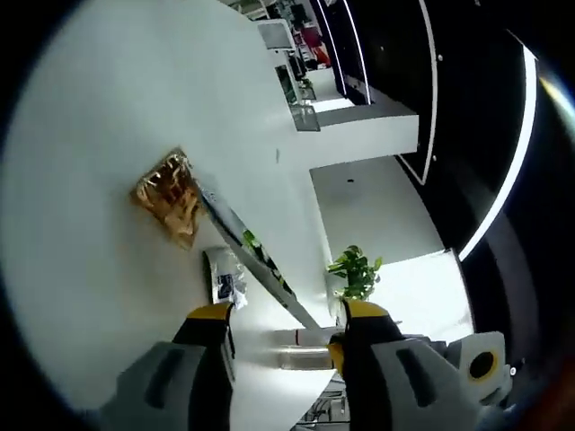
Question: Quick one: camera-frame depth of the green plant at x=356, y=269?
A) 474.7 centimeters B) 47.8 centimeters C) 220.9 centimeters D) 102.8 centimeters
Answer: D) 102.8 centimeters

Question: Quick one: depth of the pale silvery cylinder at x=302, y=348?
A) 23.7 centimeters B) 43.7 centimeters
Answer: A) 23.7 centimeters

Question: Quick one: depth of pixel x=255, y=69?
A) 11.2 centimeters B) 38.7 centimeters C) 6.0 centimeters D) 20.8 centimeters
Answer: B) 38.7 centimeters

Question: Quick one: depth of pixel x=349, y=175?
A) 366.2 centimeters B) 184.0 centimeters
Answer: A) 366.2 centimeters

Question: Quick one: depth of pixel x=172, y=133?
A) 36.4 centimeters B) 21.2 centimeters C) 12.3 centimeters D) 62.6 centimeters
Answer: C) 12.3 centimeters

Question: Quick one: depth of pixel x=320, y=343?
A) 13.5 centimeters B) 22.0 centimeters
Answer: B) 22.0 centimeters

